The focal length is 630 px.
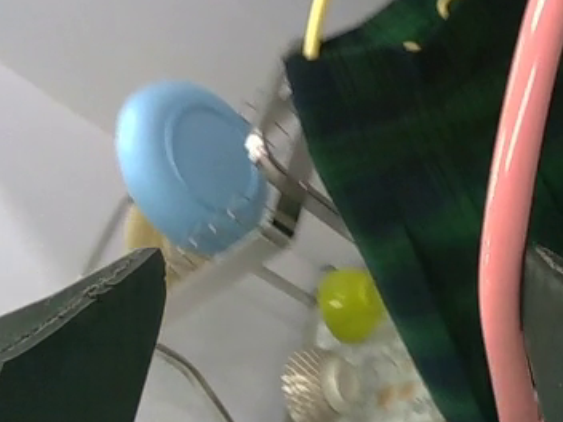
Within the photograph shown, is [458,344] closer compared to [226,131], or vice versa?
[458,344]

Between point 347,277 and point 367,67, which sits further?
point 347,277

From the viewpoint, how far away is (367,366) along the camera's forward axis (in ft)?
3.10

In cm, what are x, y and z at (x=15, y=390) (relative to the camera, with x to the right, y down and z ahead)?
(-3.4, 2.3, 8.7)

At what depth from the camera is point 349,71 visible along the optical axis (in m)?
0.40

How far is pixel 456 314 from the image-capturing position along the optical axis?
497 millimetres

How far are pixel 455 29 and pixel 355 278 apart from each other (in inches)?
21.54

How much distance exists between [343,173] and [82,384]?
1.167ft

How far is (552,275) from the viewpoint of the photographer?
0.12 m

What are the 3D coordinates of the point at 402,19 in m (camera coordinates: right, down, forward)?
(0.090, -0.143, 0.456)

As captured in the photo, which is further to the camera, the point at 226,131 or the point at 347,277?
the point at 347,277

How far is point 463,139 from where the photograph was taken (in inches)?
17.29

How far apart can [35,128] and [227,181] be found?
1.585 feet

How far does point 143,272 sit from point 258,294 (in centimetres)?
102.1

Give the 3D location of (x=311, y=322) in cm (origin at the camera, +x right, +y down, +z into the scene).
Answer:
(5.4, 19.2, 110.2)

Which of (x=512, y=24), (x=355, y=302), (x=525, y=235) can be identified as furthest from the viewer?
(x=355, y=302)

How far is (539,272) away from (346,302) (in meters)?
0.75

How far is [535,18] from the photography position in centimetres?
13.4

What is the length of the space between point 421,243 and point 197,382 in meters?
0.48

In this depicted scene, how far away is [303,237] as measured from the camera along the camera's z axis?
3.606 feet

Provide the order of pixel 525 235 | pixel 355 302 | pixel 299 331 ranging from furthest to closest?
pixel 299 331
pixel 355 302
pixel 525 235

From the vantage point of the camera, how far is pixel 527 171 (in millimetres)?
133

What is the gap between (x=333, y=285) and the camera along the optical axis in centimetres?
88.8
